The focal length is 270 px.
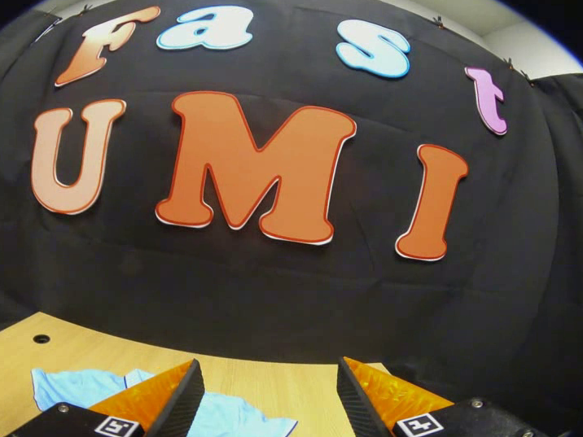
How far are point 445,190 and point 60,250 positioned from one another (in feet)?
3.18

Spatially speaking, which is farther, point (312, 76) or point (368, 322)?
point (368, 322)

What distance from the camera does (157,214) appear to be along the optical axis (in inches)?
19.00

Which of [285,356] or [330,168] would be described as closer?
[330,168]

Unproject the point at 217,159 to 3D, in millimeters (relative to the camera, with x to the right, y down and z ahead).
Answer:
(-140, -133, 486)

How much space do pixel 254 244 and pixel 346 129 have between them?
1.094 feet

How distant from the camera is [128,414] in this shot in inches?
2.30

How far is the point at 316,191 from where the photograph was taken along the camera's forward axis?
1.686 feet

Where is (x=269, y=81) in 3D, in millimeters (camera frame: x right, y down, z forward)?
(-38, -341, 496)

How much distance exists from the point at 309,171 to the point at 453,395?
817 mm

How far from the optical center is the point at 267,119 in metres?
0.50

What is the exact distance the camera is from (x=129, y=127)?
45.9 cm

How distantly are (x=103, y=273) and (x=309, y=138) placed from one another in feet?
1.91

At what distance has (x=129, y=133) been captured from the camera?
461mm

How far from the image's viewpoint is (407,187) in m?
0.54

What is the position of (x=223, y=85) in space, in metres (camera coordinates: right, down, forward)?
(-0.135, -0.330, 0.483)

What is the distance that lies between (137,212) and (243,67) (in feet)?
1.42

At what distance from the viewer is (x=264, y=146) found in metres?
0.49

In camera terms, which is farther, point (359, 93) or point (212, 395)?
point (359, 93)

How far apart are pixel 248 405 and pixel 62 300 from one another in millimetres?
594

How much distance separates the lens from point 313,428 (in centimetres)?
33.0
